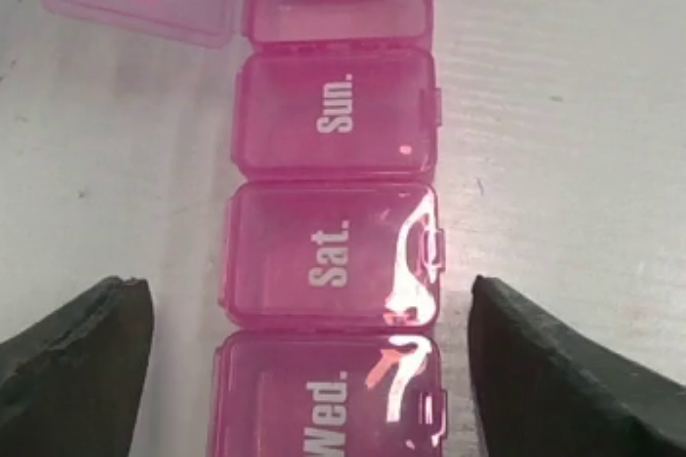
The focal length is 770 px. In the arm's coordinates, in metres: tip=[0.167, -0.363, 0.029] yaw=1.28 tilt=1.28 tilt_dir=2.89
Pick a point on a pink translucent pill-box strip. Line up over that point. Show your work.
Pink translucent pill-box strip: at (337, 420)
Going straight down, the gripper lands at: (306, 297)
Offset right in the picture ≈ 0.007 m
Offset up in the picture ≈ -0.025 m
Picture right, in the arm's axes = (cos(yaw), sin(yaw)) = (cos(1.28), sin(1.28)) = (0.287, 0.958)
Picture up, in the arm's axes = (-sin(yaw), cos(yaw)) = (-0.958, 0.287)
Move = offset right × picture right + offset up × picture up = 0.007 × (0.287, 0.958) + (-0.025) × (-0.958, 0.287) = (0.026, 0.000) m
Goal = tip + move = (0.167, -0.363) + (0.026, 0.000) = (0.193, -0.363) m
Distance to move = √(0.026² + 0.000²) = 0.026 m
Lined up before moving (within 0.02 m)? 0.026 ≥ 0.02, so no
